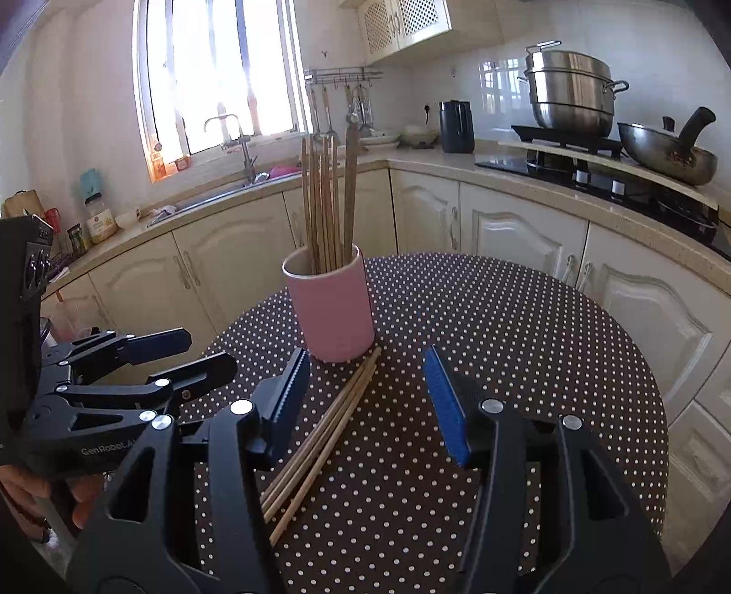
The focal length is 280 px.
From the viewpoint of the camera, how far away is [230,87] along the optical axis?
43.78 inches

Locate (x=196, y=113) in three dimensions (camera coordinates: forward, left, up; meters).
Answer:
(1.093, 0.909, 0.894)

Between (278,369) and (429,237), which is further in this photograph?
(429,237)

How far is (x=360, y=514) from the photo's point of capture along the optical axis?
0.152m

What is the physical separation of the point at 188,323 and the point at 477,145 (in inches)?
59.55

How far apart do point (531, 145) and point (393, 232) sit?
683 millimetres

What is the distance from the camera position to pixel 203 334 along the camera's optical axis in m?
0.965

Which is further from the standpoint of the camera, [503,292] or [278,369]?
[503,292]

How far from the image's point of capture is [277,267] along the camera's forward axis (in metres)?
1.007

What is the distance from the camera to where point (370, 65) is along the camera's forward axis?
124.0 centimetres

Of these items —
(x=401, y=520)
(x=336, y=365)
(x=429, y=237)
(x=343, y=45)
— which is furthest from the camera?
(x=343, y=45)

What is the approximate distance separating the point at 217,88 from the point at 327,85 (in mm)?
607

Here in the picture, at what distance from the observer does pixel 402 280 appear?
418mm

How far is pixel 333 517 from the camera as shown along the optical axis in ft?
0.494

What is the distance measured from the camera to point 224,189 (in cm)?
117.5

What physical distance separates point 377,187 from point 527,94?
2.603 ft

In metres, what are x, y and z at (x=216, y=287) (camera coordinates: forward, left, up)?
(0.924, 0.550, -0.020)

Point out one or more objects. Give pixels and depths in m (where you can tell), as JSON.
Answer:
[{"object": "big steel pot", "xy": [571, 91], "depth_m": 0.443}, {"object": "stove", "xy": [594, 171], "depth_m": 0.462}, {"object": "pan", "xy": [667, 151]}]
